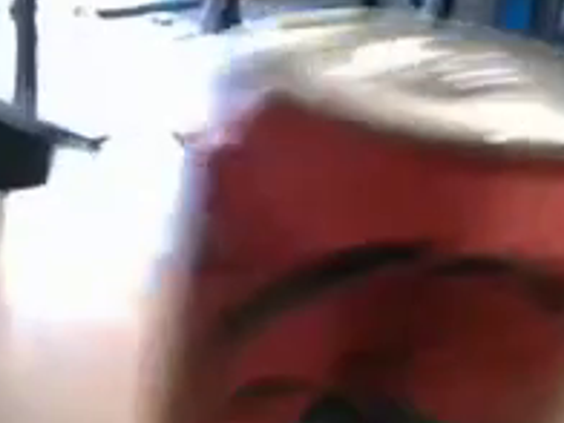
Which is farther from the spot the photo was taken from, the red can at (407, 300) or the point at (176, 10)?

the point at (176, 10)

